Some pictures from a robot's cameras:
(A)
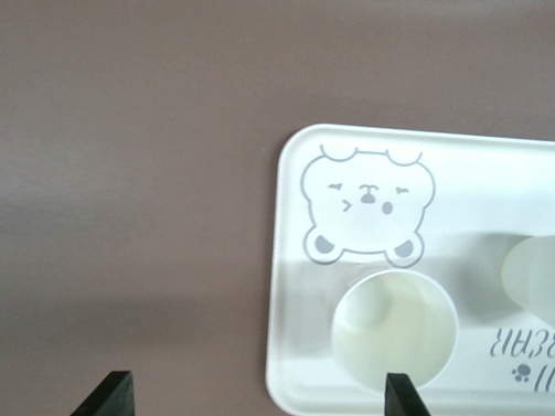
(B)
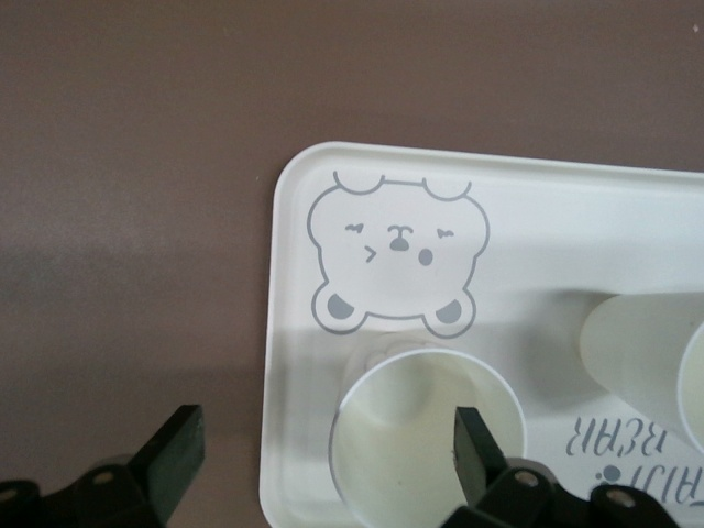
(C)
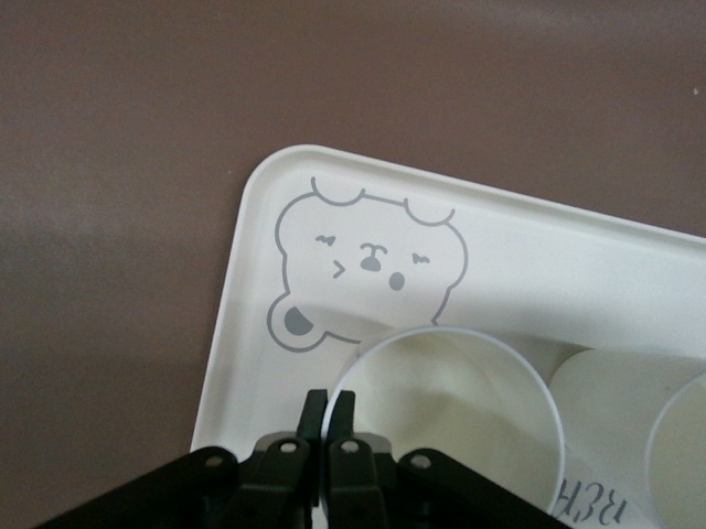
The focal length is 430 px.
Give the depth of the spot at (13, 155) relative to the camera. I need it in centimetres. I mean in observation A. 31.6
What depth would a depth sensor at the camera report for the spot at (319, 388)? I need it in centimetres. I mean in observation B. 23.8
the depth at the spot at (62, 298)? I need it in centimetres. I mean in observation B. 22.8
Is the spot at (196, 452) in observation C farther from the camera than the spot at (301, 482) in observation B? no
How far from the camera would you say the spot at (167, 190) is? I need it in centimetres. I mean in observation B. 23.1
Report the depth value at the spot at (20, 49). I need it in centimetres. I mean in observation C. 20.7
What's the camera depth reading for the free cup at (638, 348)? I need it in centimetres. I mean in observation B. 19.6
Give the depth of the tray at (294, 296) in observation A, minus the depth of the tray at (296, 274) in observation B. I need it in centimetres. 8.8
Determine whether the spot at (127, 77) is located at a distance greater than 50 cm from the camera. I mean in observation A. no
